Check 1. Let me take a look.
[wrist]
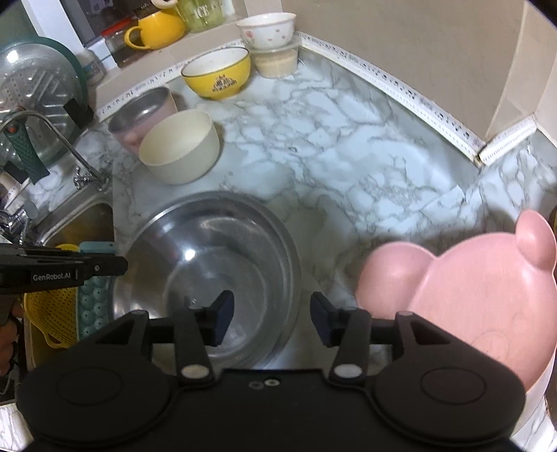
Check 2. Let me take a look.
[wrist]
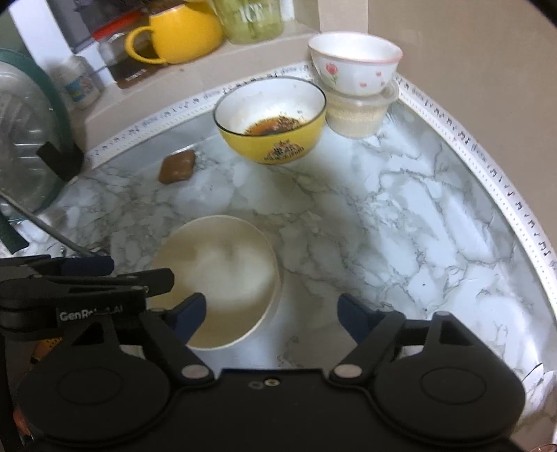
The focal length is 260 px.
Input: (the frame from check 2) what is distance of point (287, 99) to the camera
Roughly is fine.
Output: 31 centimetres.
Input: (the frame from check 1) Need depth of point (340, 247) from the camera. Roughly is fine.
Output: 26 centimetres.
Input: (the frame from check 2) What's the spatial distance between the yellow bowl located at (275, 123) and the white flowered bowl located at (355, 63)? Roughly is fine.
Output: 15 centimetres.
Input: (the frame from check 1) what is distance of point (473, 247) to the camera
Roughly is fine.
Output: 17 centimetres.
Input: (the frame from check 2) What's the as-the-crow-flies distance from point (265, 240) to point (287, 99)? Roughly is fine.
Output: 23 centimetres.
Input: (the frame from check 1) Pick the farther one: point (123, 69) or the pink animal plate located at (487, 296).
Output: Point (123, 69).
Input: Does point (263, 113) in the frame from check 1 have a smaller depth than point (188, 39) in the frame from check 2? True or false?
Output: False.
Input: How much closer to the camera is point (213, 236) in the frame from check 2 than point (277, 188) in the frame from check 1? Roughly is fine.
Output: 8 centimetres.
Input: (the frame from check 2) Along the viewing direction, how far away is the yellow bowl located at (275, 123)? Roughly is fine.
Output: 33 centimetres.
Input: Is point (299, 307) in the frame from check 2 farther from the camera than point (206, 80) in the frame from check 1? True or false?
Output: False.
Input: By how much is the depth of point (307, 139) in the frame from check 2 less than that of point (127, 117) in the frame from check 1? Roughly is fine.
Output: 13 centimetres.
